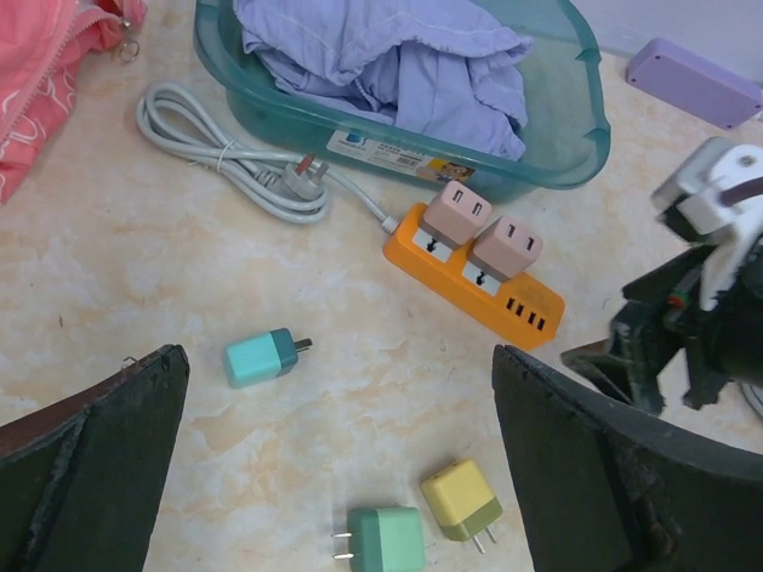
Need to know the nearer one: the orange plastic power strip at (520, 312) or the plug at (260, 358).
The plug.
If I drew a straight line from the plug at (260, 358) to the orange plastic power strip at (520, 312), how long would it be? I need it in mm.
Around 223 mm.
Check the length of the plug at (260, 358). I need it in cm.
Around 6.3 cm.
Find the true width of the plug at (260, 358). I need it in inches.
Around 1.2 in.
